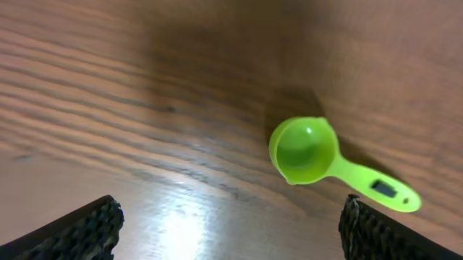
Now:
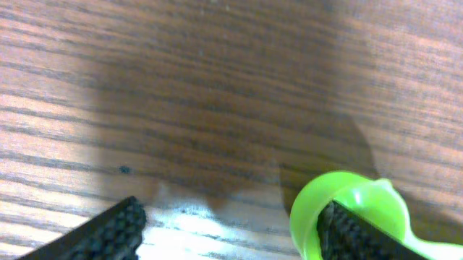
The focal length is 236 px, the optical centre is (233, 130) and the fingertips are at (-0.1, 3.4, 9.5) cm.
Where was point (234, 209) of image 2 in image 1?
[236, 140]
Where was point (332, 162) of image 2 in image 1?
[297, 114]
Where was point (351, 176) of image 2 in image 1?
[303, 118]
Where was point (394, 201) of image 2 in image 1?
[328, 132]
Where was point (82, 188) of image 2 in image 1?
[144, 118]
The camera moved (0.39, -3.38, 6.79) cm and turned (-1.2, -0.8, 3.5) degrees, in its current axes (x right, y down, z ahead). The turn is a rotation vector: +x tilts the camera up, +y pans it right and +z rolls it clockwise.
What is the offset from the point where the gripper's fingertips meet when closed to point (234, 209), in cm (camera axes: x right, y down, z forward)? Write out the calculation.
Match in image 1: (236, 140)
Lens distortion: small
Corrected for the turn = (236, 140) rotated by (1.2, 0.8, -3.5) degrees = (240, 135)
Disparity in y = 135 − 209 = -74 px
Pixels from centre = 135 − 130 = 5 px
Depth = (focal length × move down − pixels from centre × move ahead) / disparity = (236 × (-3.38) − 5 × 6.79) / (-74) = (-797.68 − 33.95) / (-74) = -831.63 / (-74) = 11.2 cm
Right of the camera = (x − centre x) × depth / focal length = (234 − 233) × 11.2 / 236 = 0.0 cm
Down from the camera = (y − centre y) × depth / focal length = (209 − 130) × 11.2 / 236 = 3.7 cm
From the fingertips = (right, down, depth) − fingertips = (0.0, 3.7, 11.2) − (-0.1, 3.4, 9.5) = (0.1, 0.3, 1.7) cm
Between the fingers? maybe
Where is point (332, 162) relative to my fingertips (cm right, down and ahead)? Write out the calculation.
Match in image 1: (297, 114)
Lens distortion: small
Corrected for the turn = (297, 114) rotated by (1.2, 0.8, -3.5) degrees = (299, 105)
Disparity in y = 105 − 162 = -57 px
Pixels from centre = 105 − 130 = -25 px
Depth = (focal length × move down − pixels from centre × move ahead) / disparity = (236 × (-3.38) − (-25) × 6.79) / (-57) = (-797.68 − (-169.75)) / (-57) = -627.93 / (-57) = 11.0 cm
Right of the camera = (x − centre x) × depth / focal length = (332 − 233) × 11.0 / 236 = 4.6 cm
Down from the camera = (y − centre y) × depth / focal length = (162 − 130) × 11.0 / 236 = 1.5 cm
From the fingertips = (right, down, depth) − fingertips = (4.6, 1.5, 11.0) − (-0.1, 3.4, 9.5) = (4.7, -1.9, 1.5) cm
Between the fingers? no
